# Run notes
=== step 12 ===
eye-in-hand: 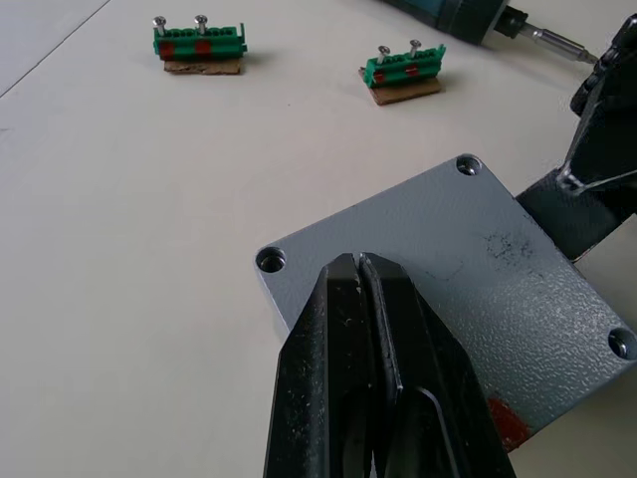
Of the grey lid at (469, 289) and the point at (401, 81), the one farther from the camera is the point at (401, 81).
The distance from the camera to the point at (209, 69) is 21.0cm.
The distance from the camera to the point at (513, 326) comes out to 10.0cm.
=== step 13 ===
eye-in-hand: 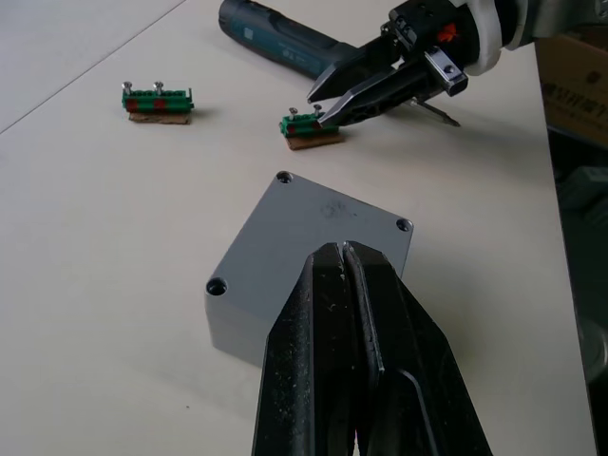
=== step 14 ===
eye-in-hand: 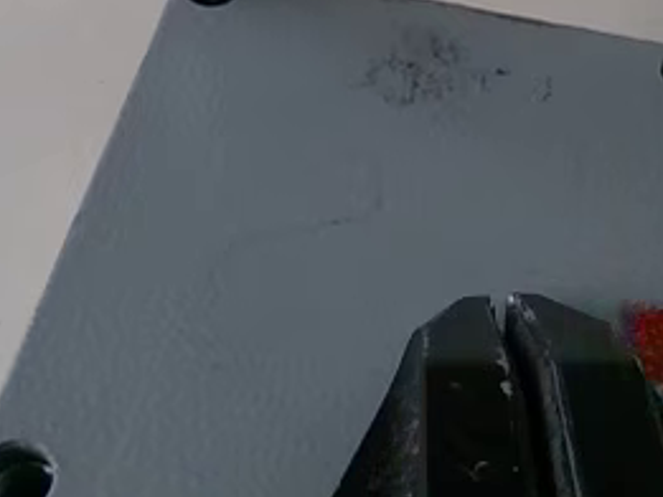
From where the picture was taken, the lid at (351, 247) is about 11.0cm away.
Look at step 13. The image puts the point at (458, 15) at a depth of 22.4cm.
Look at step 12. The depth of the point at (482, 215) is 11.7cm.
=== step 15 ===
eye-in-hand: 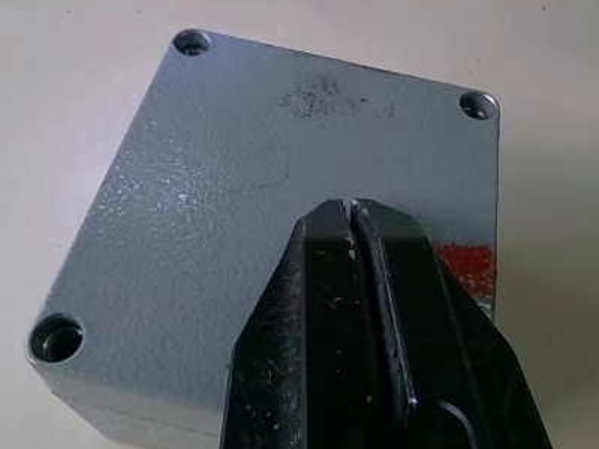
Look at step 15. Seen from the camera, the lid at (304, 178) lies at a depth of 11.0cm.
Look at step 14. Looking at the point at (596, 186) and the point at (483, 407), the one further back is the point at (596, 186).
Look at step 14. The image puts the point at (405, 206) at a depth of 11.3cm.
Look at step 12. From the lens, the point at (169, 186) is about 17.5cm away.
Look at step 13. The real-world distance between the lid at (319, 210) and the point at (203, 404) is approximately 10.3cm.
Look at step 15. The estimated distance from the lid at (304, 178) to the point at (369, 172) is 1.3cm.
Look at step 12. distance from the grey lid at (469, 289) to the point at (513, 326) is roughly 1.4cm
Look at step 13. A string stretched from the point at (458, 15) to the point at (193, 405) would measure 26.0cm.
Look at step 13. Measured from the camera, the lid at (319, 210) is 17.7cm away.
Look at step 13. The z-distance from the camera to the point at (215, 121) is 28.4cm.
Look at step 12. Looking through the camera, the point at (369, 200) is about 12.0cm away.
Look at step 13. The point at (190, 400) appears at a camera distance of 16.7cm.
